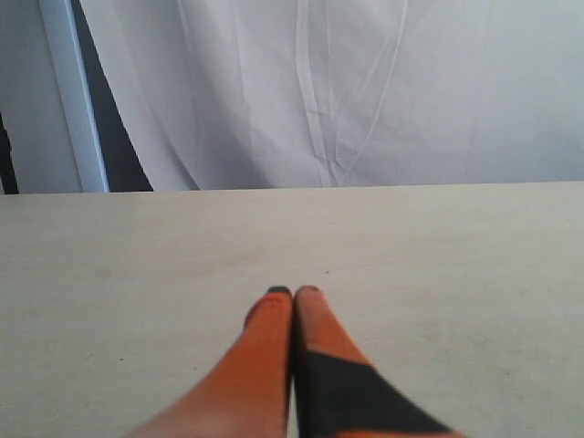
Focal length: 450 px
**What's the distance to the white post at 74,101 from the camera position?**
It's roughly 962 millimetres from the lens.

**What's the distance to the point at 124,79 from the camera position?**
It's roughly 741 millimetres from the lens.

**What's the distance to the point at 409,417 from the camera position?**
It's roughly 64 millimetres from the lens.

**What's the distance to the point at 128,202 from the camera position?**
It's roughly 694 millimetres from the lens.

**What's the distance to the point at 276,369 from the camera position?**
It's roughly 77 millimetres from the lens.

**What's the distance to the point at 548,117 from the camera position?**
It's roughly 784 millimetres from the lens.

